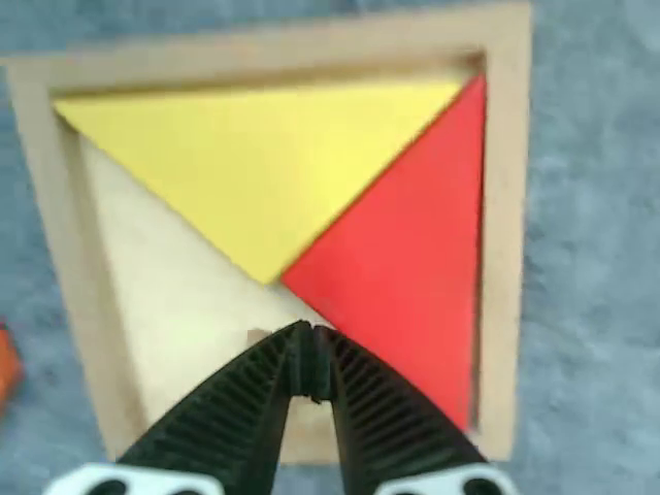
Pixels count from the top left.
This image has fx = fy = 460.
Input: how far away is the yellow triangle at (x=257, y=154) from the camera in this shot
No need to be exact.
Output: around 4 inches
Input: What depth would a depth sensor at the camera report for the red triangle at (x=413, y=268)? No need to be exact.
Output: around 5 inches
Input: Looking at this photo, what's the depth of point (x=410, y=85)? No need to be exact.
Output: around 4 inches
Input: Looking at this photo, what's the depth of the square wooden tray at (x=505, y=257)? No need to be exact.
Output: around 4 inches
Input: Point (x=238, y=462) vs point (x=527, y=25): is the first one nearer the camera? Reply YES or NO.
Output: YES
